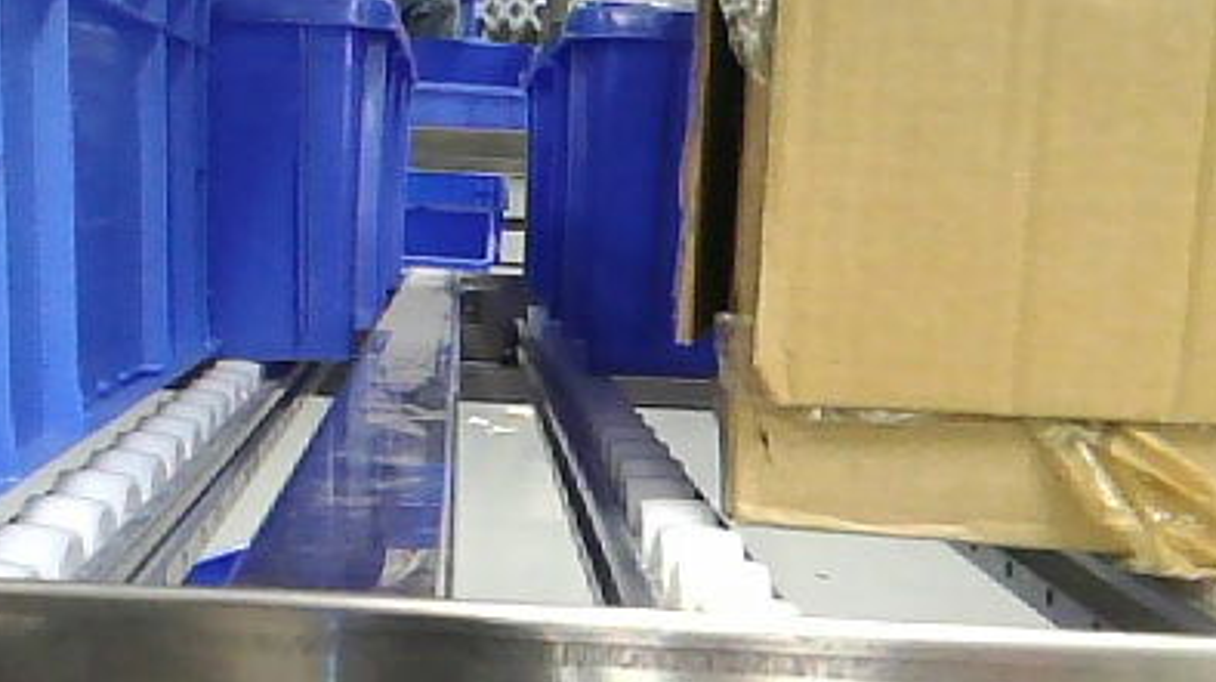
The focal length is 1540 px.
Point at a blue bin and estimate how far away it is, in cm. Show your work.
Pixel: (612, 87)
Endpoints: (602, 8), (625, 371)
Size in pixels = √((625 - 602)² + (371 - 8)²) = 364 px
True size ≈ 17.5 cm
Distance from the camera = focal length · true size / size in pixels = 1540 · 17.5 / 364 = 74.0 cm
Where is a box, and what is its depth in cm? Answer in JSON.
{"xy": [1066, 143], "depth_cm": 39.2}
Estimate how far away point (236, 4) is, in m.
0.708
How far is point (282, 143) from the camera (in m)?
0.727
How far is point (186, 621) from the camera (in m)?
0.243
